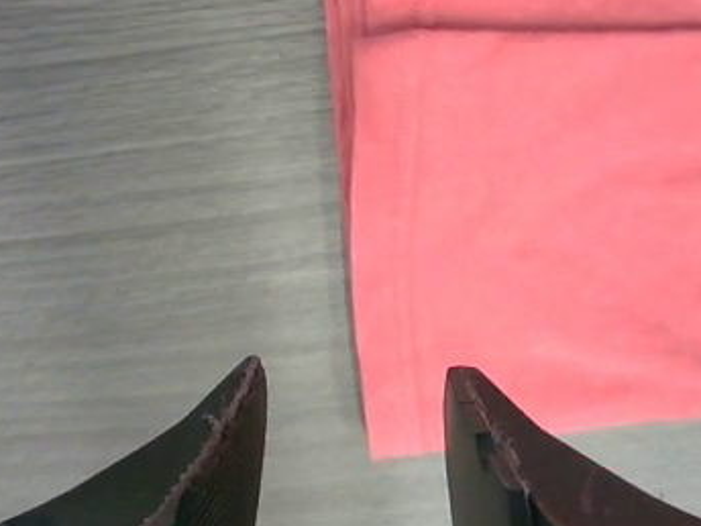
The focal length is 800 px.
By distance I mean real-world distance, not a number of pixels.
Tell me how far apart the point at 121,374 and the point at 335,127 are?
0.375ft

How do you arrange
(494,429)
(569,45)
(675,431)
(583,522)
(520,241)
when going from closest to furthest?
1. (583,522)
2. (494,429)
3. (569,45)
4. (520,241)
5. (675,431)

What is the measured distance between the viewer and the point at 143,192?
10.02 inches

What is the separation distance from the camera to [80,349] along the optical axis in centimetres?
27.6

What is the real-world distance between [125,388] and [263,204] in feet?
0.28

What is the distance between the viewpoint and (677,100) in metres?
0.24

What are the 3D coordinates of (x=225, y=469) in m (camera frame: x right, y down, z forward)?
(-0.015, 0.026, 0.099)

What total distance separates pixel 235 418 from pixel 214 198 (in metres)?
0.15

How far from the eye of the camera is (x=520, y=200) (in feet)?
0.83

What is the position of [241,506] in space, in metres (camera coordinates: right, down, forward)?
(-0.015, 0.034, 0.113)

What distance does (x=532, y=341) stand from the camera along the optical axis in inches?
10.68

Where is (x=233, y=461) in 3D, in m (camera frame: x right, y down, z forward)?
(-0.016, 0.026, 0.107)

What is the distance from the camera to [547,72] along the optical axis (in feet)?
0.78

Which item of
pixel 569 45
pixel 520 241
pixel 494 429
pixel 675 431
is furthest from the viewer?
pixel 675 431

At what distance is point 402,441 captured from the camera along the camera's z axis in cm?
28.7

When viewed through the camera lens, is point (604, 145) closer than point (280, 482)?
Yes

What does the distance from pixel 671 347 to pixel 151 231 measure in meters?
0.18

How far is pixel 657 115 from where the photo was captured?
24.1 cm

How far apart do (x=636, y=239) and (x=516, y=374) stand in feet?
0.20

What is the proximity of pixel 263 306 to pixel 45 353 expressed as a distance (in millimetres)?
78

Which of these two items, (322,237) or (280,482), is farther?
(280,482)

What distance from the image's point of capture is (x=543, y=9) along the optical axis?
231 millimetres

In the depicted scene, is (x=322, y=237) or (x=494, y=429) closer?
(x=494, y=429)
